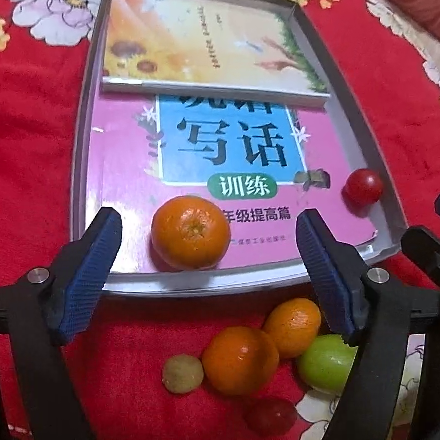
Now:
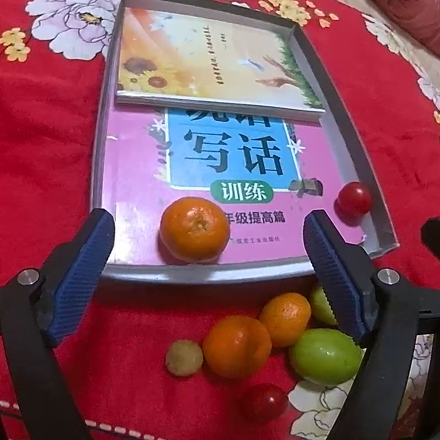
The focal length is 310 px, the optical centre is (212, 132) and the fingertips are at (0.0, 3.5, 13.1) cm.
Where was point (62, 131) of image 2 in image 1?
[44, 123]
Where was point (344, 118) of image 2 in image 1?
[350, 102]
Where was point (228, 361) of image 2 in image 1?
[232, 376]
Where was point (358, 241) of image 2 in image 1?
[360, 238]
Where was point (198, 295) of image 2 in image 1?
[196, 305]
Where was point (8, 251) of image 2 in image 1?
out of view
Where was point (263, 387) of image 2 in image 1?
[270, 401]
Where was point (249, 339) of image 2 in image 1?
[255, 351]
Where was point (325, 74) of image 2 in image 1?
[329, 57]
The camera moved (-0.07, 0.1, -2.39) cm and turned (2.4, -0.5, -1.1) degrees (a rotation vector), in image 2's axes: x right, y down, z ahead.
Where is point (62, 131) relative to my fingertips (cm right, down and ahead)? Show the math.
Match in image 1: (44, 123)
Lens distortion: too large to triangulate
Depth by eye ≈ 21.5 cm
Right of the camera ≈ -11.3 cm
Down from the camera ≈ -0.1 cm
Offset = (right, down, depth) - fingertips = (-11.3, -0.1, 21.5) - (0.0, 3.5, 13.1) = (-11.3, -3.6, 8.4) cm
Between the fingers? no
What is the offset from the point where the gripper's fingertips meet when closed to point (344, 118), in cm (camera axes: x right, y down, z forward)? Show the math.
Match in image 1: (350, 102)
Lens distortion: too large to triangulate
Depth by eye ≈ 29.3 cm
Right of the camera ≈ 13.4 cm
Down from the camera ≈ -1.4 cm
Offset = (right, down, depth) - fingertips = (13.4, -1.4, 29.3) - (0.0, 3.5, 13.1) = (13.4, -4.9, 16.2) cm
Between the fingers? no
